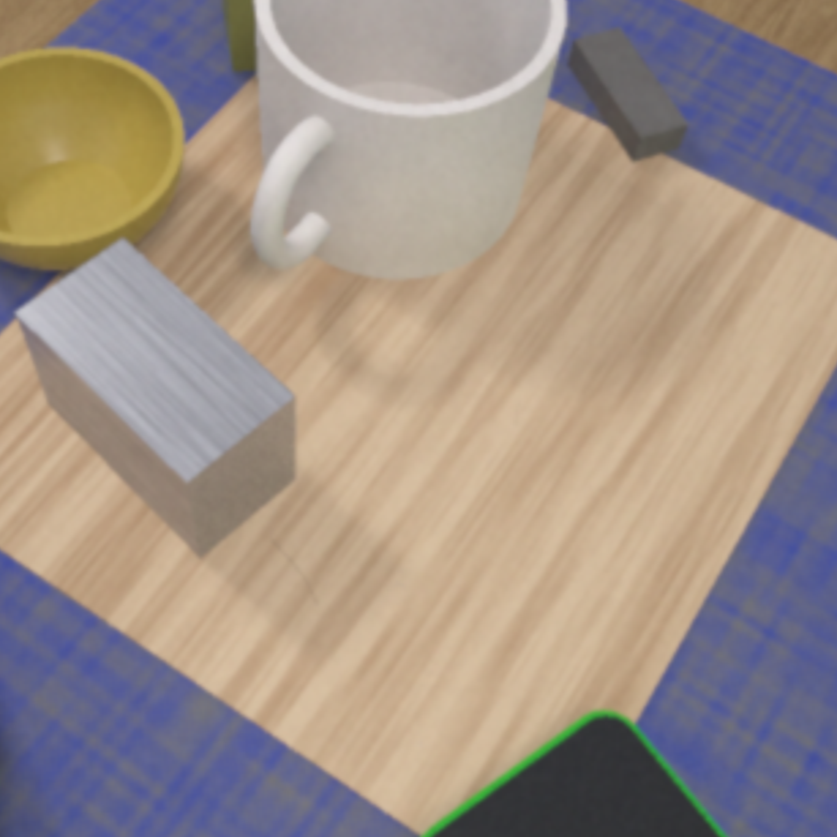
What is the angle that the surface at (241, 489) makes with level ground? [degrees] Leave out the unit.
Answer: 90
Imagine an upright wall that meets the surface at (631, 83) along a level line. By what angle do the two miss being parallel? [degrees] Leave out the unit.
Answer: 90
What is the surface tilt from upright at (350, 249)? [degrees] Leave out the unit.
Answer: 1
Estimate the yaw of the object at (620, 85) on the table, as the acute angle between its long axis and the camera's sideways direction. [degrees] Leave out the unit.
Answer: 66
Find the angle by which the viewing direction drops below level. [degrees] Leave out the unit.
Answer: 59
